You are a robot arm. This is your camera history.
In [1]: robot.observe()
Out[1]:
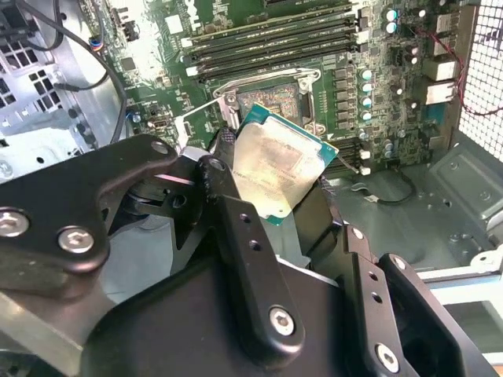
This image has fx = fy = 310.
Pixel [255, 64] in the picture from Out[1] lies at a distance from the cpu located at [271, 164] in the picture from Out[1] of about 17.3 cm.
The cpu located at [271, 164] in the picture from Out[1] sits 14.2 cm from the camera.
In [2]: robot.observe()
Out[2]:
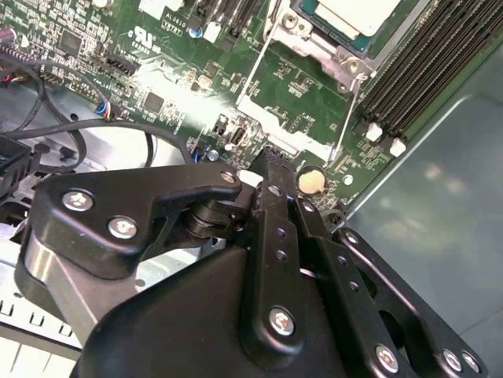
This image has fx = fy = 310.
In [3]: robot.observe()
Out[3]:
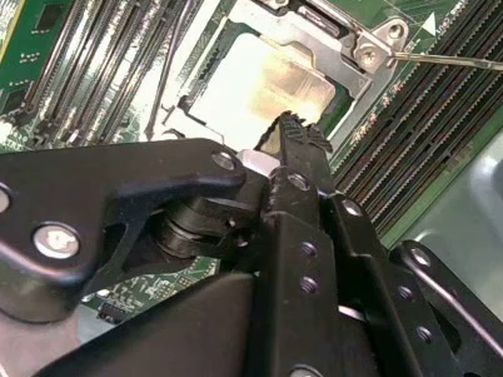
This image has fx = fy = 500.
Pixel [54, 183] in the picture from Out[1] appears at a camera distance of 6.9 cm.
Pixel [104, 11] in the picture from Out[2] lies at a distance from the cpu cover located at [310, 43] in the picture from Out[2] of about 12.1 cm.
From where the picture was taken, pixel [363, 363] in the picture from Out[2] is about 6.4 cm away.
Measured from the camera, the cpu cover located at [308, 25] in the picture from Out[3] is 17.5 cm away.
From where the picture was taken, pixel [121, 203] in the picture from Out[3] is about 8.7 cm away.
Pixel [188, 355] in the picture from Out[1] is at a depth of 5.5 cm.
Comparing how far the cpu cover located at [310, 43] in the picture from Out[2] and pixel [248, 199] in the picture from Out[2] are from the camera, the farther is the cpu cover located at [310, 43] in the picture from Out[2].
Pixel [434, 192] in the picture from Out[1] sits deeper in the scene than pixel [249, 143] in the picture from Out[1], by 14.5 cm.
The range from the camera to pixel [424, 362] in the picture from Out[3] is 7.7 cm.
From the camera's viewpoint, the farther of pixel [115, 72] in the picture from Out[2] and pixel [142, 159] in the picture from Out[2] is pixel [142, 159] in the picture from Out[2].
